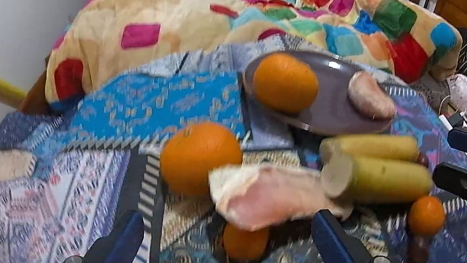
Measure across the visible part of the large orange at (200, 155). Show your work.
Physical span ≈ 6.1 cm
Edges: (167, 184), (229, 130)
Span in the image = √((229 − 167)² + (184 − 130)²) = 82 px
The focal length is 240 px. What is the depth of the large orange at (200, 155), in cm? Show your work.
Distance = focal length × physical span / span in the image = 240 × 6.1 / 82 = 17.9 cm
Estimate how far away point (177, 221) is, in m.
0.17
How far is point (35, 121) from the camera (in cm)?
39.8
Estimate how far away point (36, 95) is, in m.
0.46
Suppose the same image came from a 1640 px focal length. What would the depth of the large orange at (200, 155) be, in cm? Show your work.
Distance = focal length × physical span / span in the image = 1640 × 6.1 / 82 = 122.0 cm
